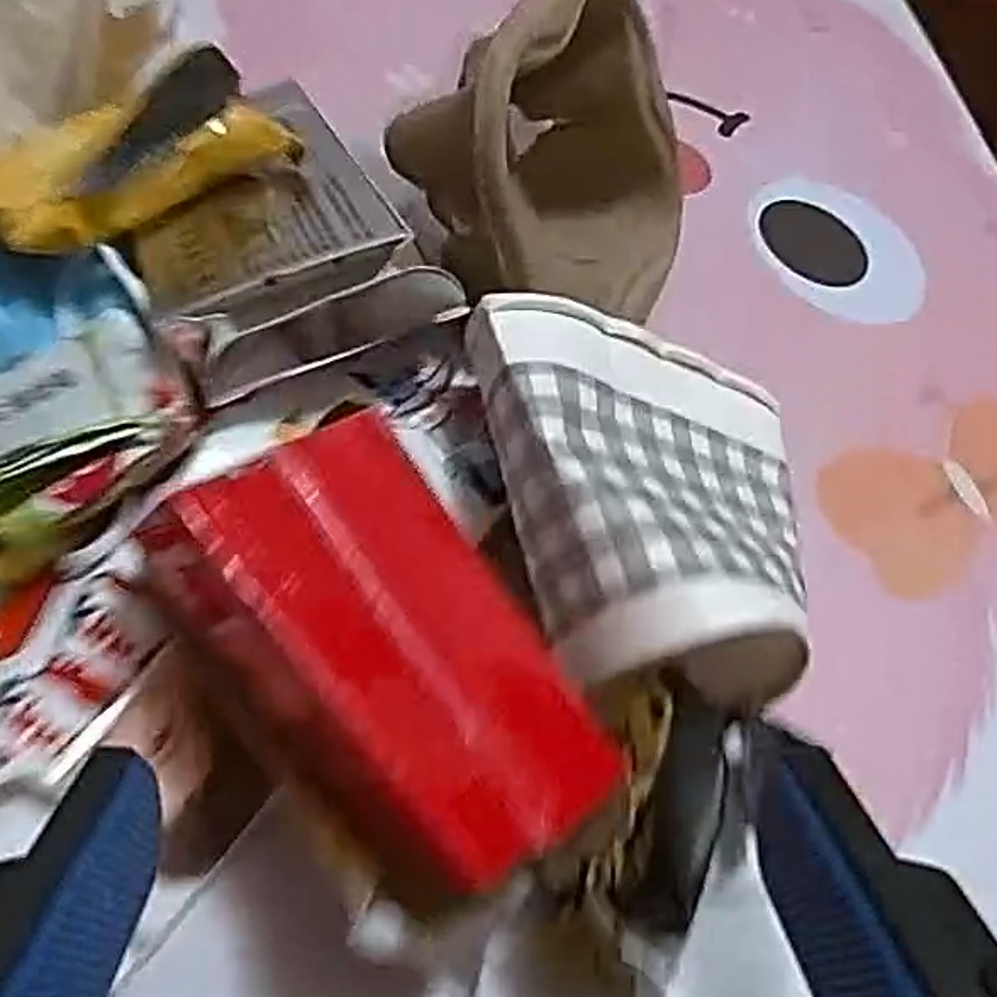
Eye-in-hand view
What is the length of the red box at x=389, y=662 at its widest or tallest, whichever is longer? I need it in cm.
About 8 centimetres
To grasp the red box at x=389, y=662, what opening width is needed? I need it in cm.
About 5 centimetres
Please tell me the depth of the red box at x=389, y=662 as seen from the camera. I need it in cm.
About 16 centimetres
